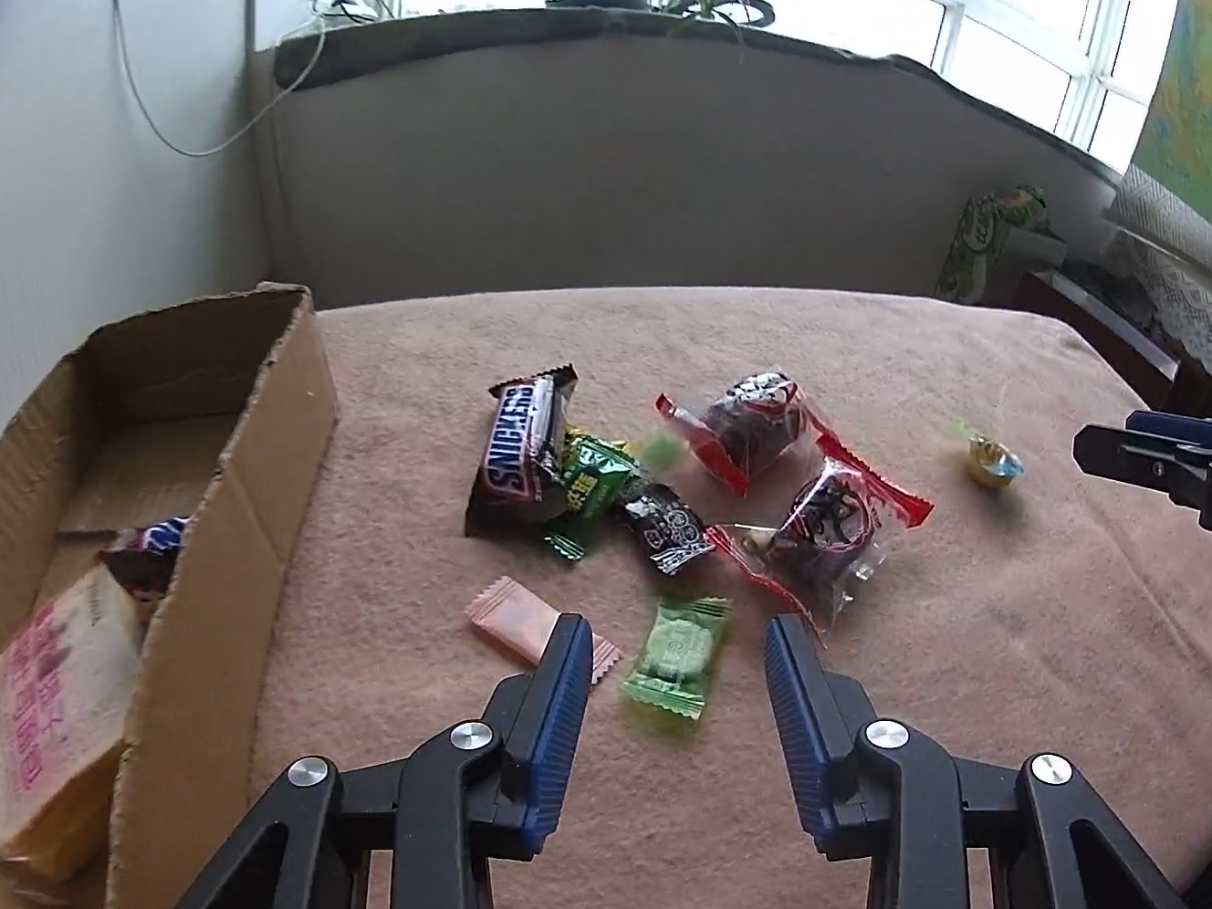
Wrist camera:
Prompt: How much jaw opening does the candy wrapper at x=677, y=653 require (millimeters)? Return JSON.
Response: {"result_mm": 22}

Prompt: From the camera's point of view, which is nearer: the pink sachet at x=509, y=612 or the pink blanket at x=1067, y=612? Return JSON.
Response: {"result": "pink sachet"}

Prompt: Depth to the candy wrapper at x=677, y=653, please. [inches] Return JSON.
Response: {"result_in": 6.6}

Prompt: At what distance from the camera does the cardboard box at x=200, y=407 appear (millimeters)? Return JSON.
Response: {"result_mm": 205}

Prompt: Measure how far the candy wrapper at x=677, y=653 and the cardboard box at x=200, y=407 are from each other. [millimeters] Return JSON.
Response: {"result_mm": 261}

